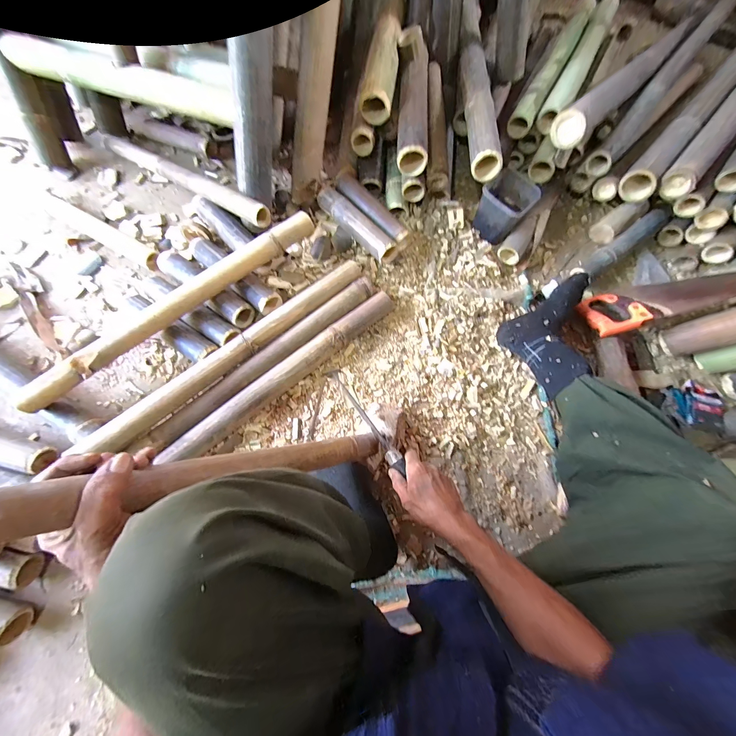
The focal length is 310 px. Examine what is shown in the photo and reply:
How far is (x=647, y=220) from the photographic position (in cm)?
77.7

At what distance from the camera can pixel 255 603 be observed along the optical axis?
0.188m

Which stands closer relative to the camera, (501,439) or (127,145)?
(501,439)

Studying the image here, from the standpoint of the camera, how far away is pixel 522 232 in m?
0.777

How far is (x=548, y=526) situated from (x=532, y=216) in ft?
2.372

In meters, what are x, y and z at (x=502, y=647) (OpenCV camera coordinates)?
(0.147, 0.305, 0.337)

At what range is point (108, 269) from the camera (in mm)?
766

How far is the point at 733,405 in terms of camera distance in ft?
2.221

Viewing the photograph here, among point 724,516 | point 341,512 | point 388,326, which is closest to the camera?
point 341,512

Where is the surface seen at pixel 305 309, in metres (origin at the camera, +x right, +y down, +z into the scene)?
(-0.138, -0.131, 0.687)

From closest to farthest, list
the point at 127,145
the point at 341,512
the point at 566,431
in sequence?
the point at 341,512
the point at 566,431
the point at 127,145

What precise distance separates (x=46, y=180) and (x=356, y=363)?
99.9 cm

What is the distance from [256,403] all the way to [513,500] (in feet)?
1.806

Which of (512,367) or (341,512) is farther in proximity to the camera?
(512,367)

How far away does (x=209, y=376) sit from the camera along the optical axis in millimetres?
623

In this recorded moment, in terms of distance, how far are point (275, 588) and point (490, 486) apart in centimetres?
53.5

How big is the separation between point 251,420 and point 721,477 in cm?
74.6

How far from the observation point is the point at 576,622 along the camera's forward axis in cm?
33.3

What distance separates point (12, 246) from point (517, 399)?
1289mm

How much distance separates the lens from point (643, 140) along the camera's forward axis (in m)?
0.782

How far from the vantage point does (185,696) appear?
0.160m

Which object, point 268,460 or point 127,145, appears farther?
point 127,145

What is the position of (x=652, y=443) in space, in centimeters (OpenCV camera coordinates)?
(41.8, 11.1, 45.4)
